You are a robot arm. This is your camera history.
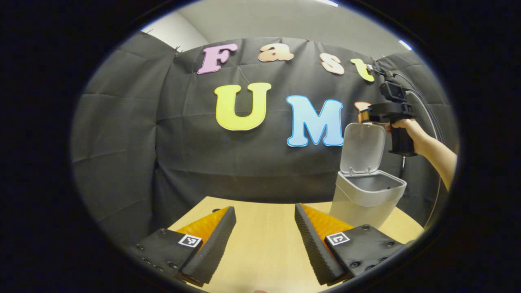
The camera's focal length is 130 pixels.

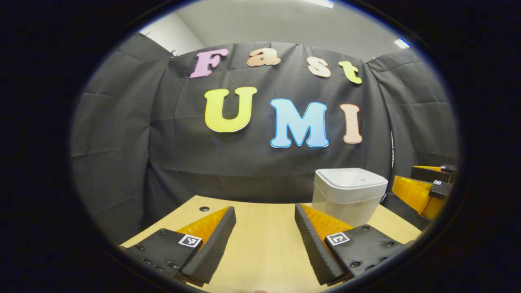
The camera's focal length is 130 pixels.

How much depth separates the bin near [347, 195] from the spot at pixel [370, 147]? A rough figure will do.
438 mm
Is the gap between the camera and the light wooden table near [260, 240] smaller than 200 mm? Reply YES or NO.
NO
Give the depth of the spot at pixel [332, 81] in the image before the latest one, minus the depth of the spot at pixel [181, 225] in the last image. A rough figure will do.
208 mm
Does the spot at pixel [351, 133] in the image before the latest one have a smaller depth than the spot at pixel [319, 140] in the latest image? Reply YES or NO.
YES
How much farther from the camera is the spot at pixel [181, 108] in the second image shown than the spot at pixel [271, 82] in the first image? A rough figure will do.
109 mm
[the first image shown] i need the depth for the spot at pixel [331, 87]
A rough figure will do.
653 mm
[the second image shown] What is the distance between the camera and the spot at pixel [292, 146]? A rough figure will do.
752 mm
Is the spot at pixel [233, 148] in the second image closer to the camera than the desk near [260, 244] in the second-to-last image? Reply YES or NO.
NO
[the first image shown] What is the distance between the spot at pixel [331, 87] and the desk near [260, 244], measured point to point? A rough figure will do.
1029 mm
